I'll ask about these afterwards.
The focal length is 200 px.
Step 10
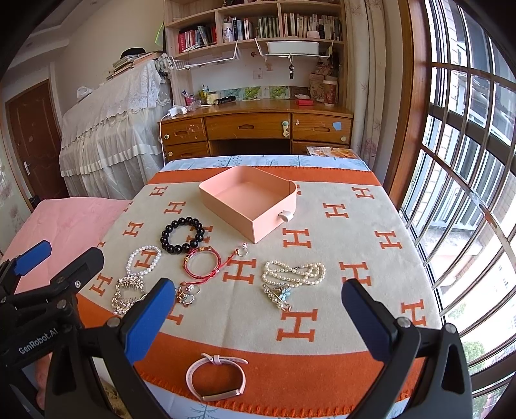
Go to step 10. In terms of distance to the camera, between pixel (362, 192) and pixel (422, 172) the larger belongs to pixel (422, 172).
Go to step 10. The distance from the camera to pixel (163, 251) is 33 centimeters.
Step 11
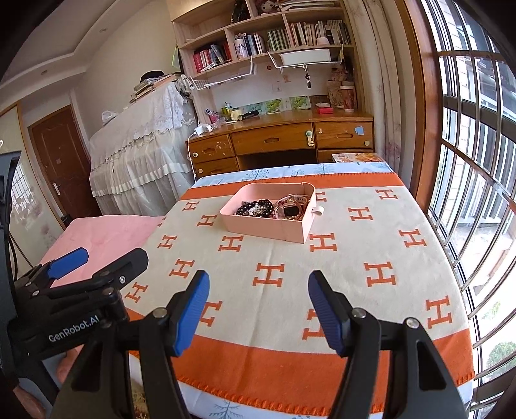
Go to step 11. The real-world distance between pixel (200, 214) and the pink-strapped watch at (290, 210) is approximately 25 centimeters.
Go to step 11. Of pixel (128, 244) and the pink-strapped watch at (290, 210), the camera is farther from pixel (128, 244).
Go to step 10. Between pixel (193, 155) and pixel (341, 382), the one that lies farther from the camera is pixel (193, 155).
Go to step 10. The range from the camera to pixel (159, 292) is 9 centimeters.
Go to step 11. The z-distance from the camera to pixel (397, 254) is 26 centimeters.
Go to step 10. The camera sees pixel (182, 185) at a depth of 50 centimeters.
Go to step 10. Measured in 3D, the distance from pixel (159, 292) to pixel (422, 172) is 106 centimeters.
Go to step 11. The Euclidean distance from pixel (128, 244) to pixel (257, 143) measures 88 centimeters.
